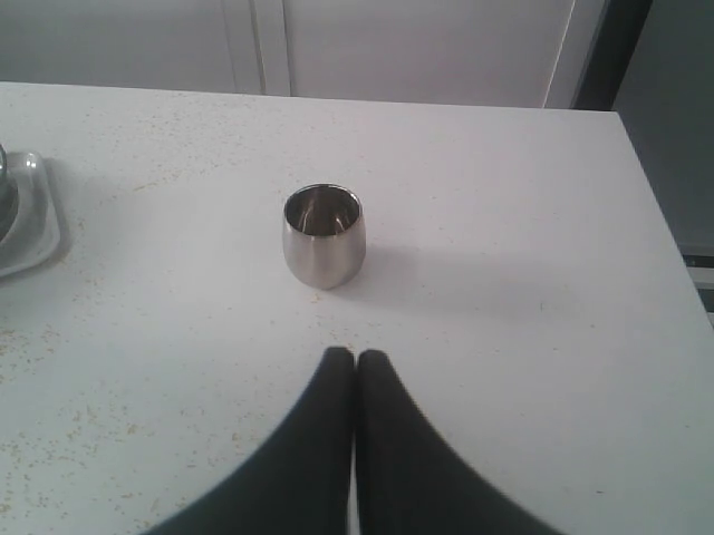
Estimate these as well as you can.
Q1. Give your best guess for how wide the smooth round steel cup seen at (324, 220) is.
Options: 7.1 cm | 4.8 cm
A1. 7.1 cm

